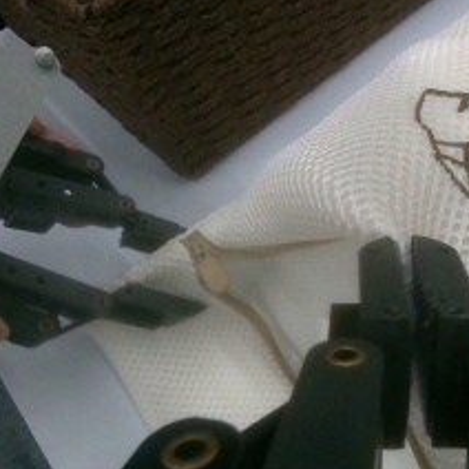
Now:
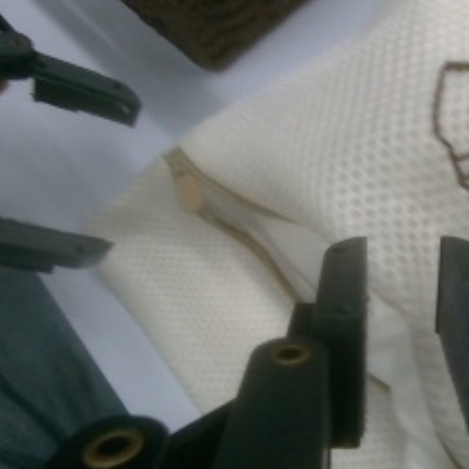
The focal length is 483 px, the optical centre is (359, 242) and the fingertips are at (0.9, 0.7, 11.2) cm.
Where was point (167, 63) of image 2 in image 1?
[147, 170]
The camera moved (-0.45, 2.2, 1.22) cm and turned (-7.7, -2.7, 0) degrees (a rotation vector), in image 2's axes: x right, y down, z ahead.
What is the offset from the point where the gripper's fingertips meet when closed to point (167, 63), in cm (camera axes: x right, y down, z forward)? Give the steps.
In image 1: (147, 170)
Lens distortion: small
Corrected for the turn = (147, 170) rotated by (7.7, 2.7, 0) degrees = (168, 104)
Parallax in y = 104 - 63 = 41 px
Pixels from centre = 104 - 242 = -138 px
Depth = (focal length * move down - pixels from centre * move ahead) / parallax = (483 * 2.2 - (-138) * 1.22) / 41 = (1062.6 - (-168.36)) / 41 = 1230.96 / 41 = 30.0 cm
Right of the camera: about -12.1 cm
Down from the camera: about -11.3 cm
Offset = (right, down, depth) - fingertips = (-12.1, -11.3, 30.0) - (0.9, 0.7, 11.2) = (-13.0, -12.0, 18.8) cm
Would closing now pinch that exact spot? no
